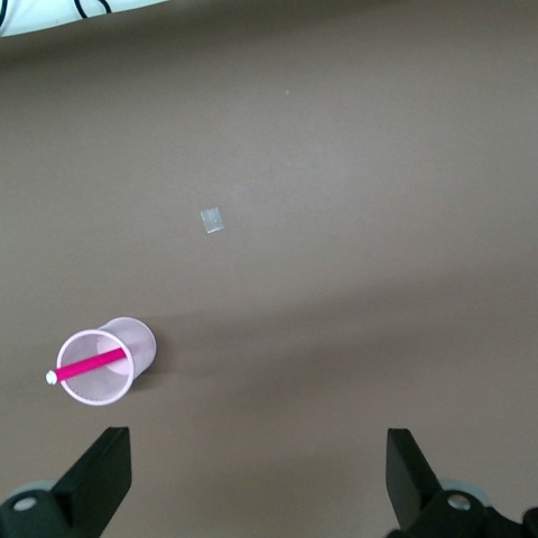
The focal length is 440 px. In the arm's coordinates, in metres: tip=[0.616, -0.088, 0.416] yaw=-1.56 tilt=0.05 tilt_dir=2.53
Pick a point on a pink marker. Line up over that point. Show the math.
Pink marker: at (56, 376)
Spot straight below the gripper: (289, 280)
Error right in the picture ≈ -0.262 m
Error up in the picture ≈ -0.088 m
Picture right, in the arm's axes = (cos(yaw), sin(yaw)) = (cos(-1.56), sin(-1.56)) = (0.011, -1.000)
Picture up, in the arm's axes = (-sin(yaw), cos(yaw)) = (1.000, 0.011)
Move = error right * picture right + error up * picture up = -0.262 * (0.011, -1.000) + (-0.088) * (1.000, 0.011) = (-0.091, 0.261) m
Goal = tip + move = (0.616, -0.088) + (-0.091, 0.261) = (0.525, 0.173) m
Distance to move = sqrt((-0.091)^2 + 0.261^2) = 0.276 m
Lined up before the move (within 0.02 m)? 0.276 >= 0.02, so no
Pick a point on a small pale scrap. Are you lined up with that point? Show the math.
Small pale scrap: at (211, 215)
Spot straight below the gripper: (289, 280)
Error right in the picture ≈ -0.101 m
Error up in the picture ≈ 0.088 m
Picture right, in the arm's axes = (cos(yaw), sin(yaw)) = (cos(-1.56), sin(-1.56)) = (0.011, -1.000)
Picture up, in the arm's axes = (-sin(yaw), cos(yaw)) = (1.000, 0.011)
Move = error right * picture right + error up * picture up = -0.101 * (0.011, -1.000) + 0.088 * (1.000, 0.011) = (0.087, 0.102) m
Goal = tip + move = (0.616, -0.088) + (0.087, 0.102) = (0.703, 0.014) m
Distance to move = sqrt(0.087^2 + 0.102^2) = 0.134 m
Lined up (within 0.02 m)? 0.134 >= 0.02, so no
